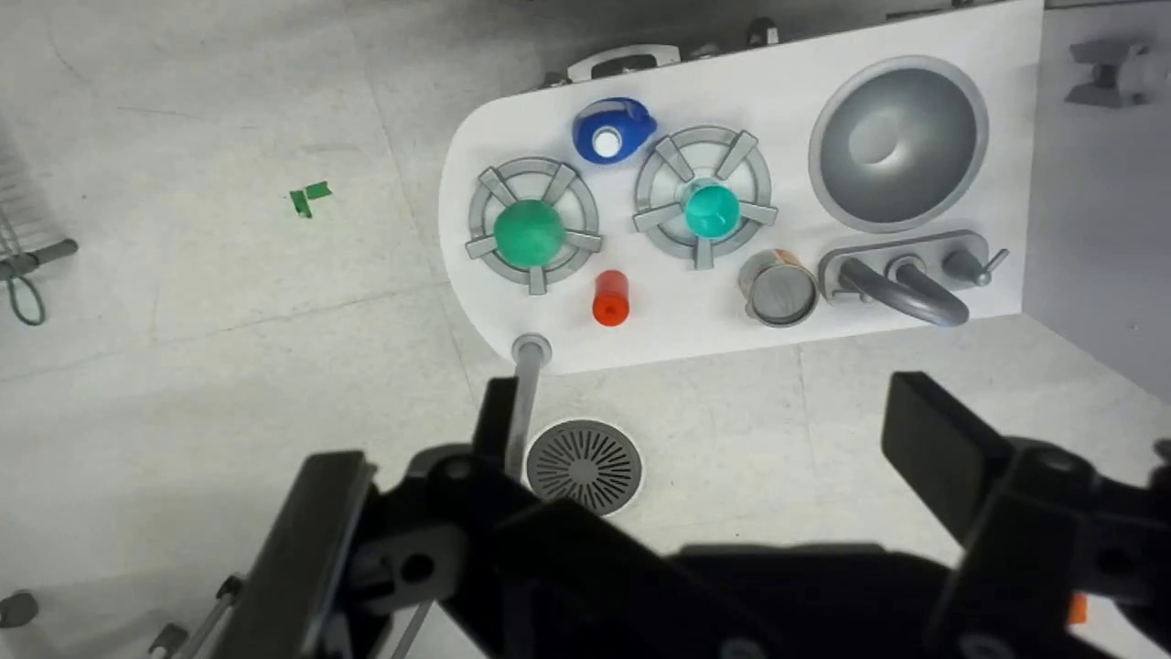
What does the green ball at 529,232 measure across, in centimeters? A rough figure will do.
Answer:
7 cm
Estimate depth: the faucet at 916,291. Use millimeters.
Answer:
587 mm
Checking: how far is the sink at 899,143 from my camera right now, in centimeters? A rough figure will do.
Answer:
67 cm
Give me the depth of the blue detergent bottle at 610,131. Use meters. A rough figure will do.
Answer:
0.55 m
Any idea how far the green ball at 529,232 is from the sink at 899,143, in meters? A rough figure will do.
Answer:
0.38 m
